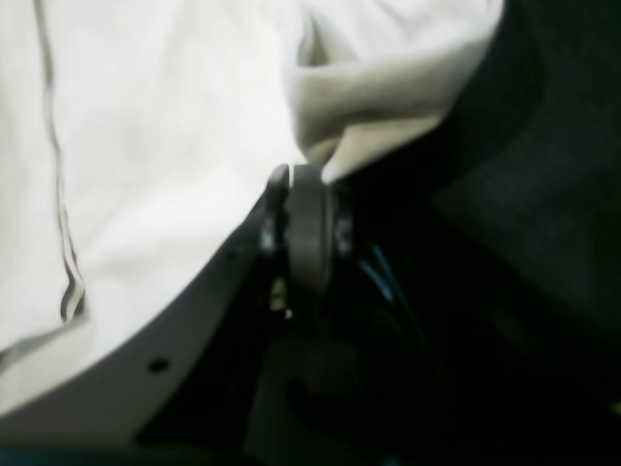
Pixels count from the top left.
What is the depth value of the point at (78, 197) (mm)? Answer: 173
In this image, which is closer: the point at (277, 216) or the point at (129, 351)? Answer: point at (129, 351)
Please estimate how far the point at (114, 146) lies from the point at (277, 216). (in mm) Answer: 106
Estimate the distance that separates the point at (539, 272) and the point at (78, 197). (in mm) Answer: 179
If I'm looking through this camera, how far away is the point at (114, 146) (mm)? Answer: 165
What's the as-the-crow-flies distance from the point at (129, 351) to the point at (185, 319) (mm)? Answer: 10
